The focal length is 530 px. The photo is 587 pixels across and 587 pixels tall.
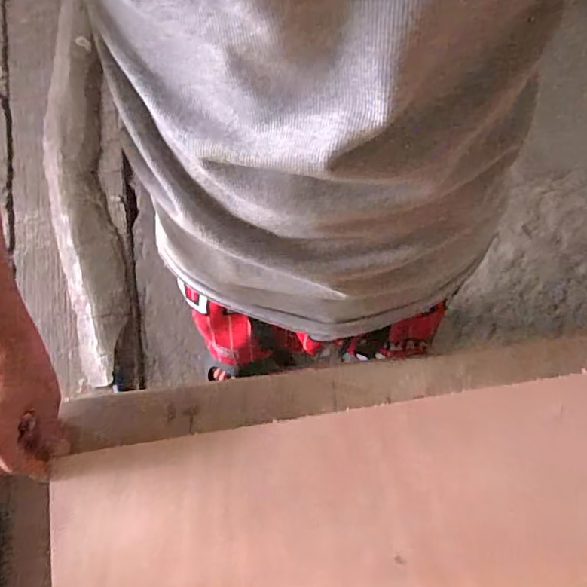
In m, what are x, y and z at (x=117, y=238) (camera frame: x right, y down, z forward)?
(-0.463, -0.147, 1.383)

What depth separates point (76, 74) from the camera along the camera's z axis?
1466 millimetres

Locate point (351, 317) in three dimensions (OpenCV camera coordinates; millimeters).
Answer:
(49, 20, 447)

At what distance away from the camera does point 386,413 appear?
0.455 meters

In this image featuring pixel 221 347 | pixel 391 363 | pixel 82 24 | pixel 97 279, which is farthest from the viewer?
pixel 82 24

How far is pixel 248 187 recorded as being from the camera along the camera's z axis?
31.0cm

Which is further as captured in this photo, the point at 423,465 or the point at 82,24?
the point at 82,24

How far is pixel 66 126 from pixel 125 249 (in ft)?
1.287

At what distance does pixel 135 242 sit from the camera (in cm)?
138.5

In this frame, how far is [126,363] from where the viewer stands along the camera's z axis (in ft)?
4.227

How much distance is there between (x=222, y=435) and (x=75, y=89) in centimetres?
133.1

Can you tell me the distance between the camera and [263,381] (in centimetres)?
49.8

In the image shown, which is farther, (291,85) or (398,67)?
(291,85)

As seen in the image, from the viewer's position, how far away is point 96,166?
141.3 centimetres

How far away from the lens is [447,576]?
0.416m

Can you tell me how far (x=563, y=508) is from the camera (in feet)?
1.414

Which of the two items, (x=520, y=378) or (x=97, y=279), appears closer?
(x=520, y=378)

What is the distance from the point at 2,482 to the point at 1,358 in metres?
0.119

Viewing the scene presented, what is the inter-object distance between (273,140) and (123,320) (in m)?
1.133

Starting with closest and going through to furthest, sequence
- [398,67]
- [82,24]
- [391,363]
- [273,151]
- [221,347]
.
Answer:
[398,67], [273,151], [391,363], [221,347], [82,24]

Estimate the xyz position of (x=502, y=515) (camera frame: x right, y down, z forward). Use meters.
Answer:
(0.168, 0.178, 0.431)

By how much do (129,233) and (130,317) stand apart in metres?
0.230

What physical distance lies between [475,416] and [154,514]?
28.3 centimetres
